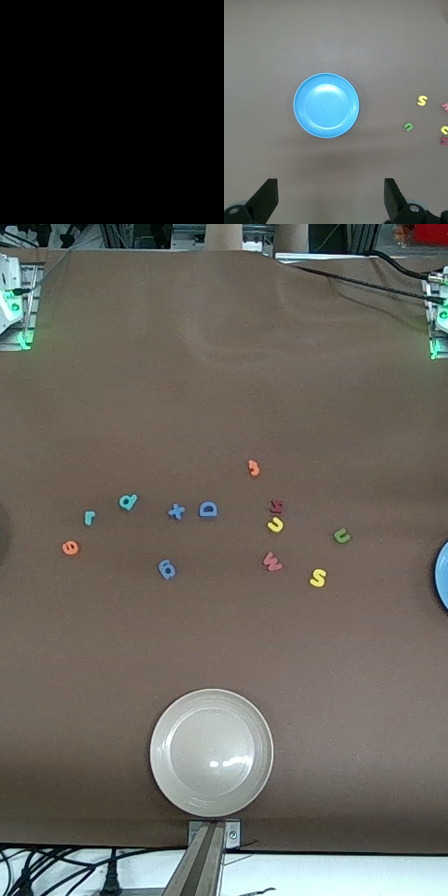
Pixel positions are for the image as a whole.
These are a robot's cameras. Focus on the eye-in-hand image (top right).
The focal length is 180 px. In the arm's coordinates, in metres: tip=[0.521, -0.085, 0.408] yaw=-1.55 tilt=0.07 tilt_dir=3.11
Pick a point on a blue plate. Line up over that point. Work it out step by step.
Blue plate: at (327, 106)
Where the gripper would land: (340, 113)
Error right in the image ~ -0.042 m
Error up in the image ~ 0.024 m
Image right, in the arm's axes = (cos(yaw), sin(yaw)) = (cos(-1.55), sin(-1.55)) = (0.021, -1.000)
Image up, in the arm's axes = (-sin(yaw), cos(yaw)) = (1.000, 0.021)
Move = error right * image right + error up * image up = -0.042 * (0.021, -1.000) + 0.024 * (1.000, 0.021) = (0.023, 0.043) m
Target = tip + move = (0.521, -0.085) + (0.023, 0.043) = (0.544, -0.042) m
Distance to move = sqrt(0.023**2 + 0.043**2) = 0.049 m
Lined up before moving (within 0.02 m)? 0.049 >= 0.02, so no
